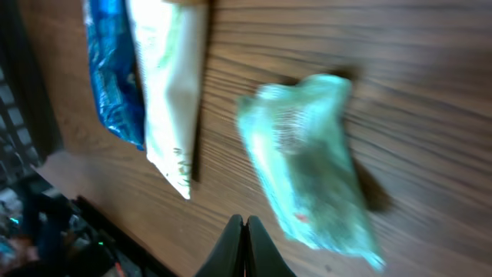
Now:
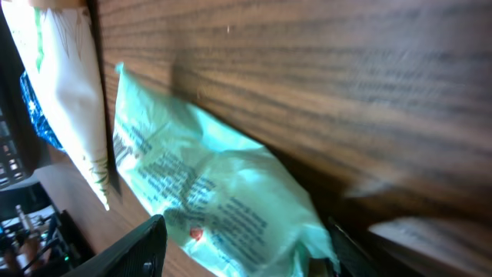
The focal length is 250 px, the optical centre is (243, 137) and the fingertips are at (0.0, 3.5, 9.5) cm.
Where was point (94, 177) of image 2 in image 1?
[184, 169]
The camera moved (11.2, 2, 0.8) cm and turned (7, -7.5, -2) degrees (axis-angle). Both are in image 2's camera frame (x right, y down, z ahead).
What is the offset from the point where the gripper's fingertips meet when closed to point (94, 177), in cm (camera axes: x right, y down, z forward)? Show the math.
In image 1: (184, 169)
Lens distortion: small
Corrected for the turn = (184, 169) rotated by (-7, 7.5, 2) degrees = (215, 198)
Parallax in x = 215 - 94 = 121 px
Pixels from centre = 215 - 243 = -28 px
Depth = (focal length × move right - pixels from centre × move ahead) / parallax = (250 × 11.2 - (-28) × 0.8) / 121 = (2800 - (-22.4)) / 121 = 2822.4 / 121 = 23.3 cm
Right of the camera = (x - centre x) × depth / focal length = (94 - 243) × 23.3 / 250 = -13.9 cm
Down from the camera = (y - centre y) × depth / focal length = (177 - 137) × 23.3 / 250 = 3.7 cm
From the fingertips = (right, down, depth) - fingertips = (-13.9, 3.7, 23.3) - (0.0, 3.5, 9.5) = (-13.9, 0.2, 13.8) cm
Between the fingers? no
